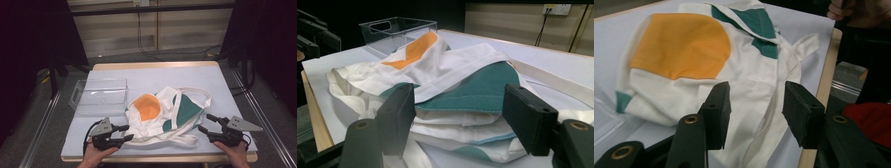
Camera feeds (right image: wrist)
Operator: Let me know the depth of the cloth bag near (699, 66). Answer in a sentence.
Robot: It's roughly 20.3 centimeters from the lens.
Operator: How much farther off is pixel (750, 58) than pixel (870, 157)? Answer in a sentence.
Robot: Depth difference is 17.7 centimeters.
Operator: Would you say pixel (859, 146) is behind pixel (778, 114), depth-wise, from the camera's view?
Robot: no
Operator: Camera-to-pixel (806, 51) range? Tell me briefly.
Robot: Roughly 23.6 centimeters.
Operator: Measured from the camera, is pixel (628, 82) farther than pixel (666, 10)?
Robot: no
